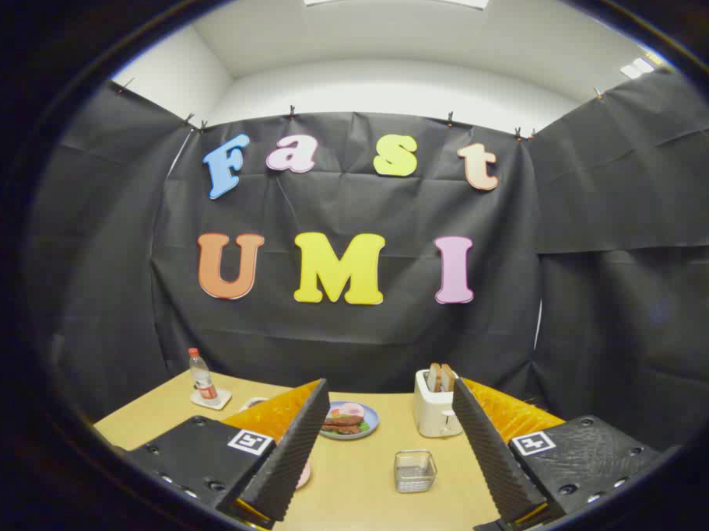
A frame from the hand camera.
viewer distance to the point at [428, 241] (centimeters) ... 97.7
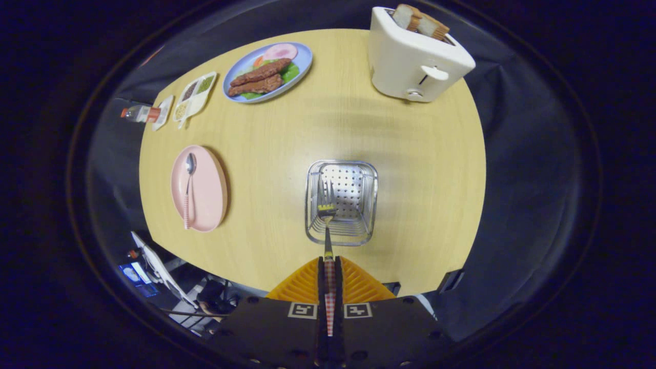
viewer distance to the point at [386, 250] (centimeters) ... 27.3
